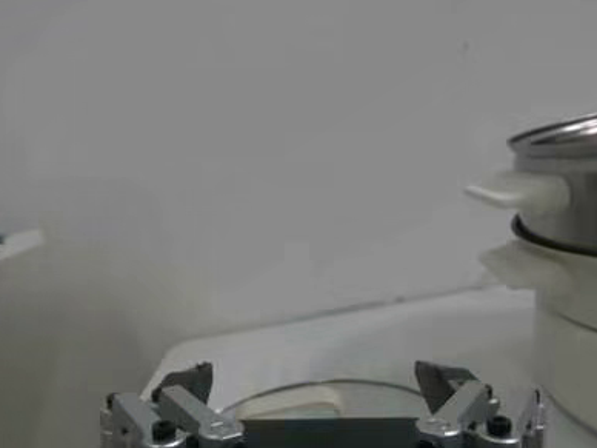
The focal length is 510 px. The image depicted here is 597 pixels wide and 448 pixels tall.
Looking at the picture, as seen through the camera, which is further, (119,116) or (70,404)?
(70,404)

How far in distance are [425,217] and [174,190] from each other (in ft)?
1.150

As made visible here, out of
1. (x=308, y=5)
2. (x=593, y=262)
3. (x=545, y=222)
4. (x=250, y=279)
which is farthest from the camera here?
(x=250, y=279)

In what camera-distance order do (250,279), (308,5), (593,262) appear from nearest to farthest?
(593,262)
(308,5)
(250,279)

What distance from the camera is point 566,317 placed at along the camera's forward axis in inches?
14.58

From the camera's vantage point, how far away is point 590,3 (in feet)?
2.122

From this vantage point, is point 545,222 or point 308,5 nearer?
point 545,222

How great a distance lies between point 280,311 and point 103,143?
1.120ft

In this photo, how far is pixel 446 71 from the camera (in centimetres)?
66.7

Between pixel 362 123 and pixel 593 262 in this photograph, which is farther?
pixel 362 123

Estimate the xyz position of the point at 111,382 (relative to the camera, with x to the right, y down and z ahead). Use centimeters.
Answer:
(-29.0, 24.5, 76.3)

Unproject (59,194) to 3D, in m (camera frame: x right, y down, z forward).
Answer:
(-0.339, -0.041, 0.709)

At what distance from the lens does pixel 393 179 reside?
2.285 ft

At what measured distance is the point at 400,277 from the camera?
0.724m

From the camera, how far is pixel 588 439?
371mm

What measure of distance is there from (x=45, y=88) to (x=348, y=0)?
41.7 cm

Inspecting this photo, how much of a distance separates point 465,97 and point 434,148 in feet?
0.244

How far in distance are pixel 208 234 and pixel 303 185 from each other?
15.2 centimetres

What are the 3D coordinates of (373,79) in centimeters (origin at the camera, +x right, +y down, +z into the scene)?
(9.7, -18.8, 67.2)

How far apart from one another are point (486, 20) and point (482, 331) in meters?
0.388

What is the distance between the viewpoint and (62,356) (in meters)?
0.757

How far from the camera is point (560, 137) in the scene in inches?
18.51

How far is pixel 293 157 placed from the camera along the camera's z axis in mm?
694
